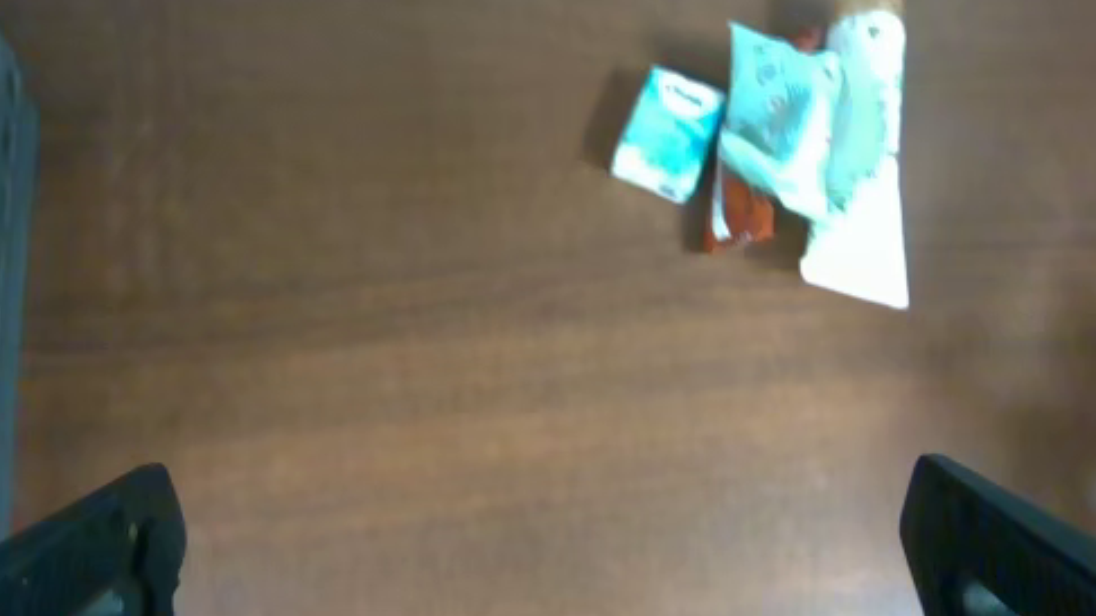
> Suppose another picture is butted against this photo's left edge. Is the teal packet at [774, 150] nearer that shared border than the opposite edge?
no
> To move the teal packet at [774, 150] toward the middle of the image, do I slide it right or left?
left
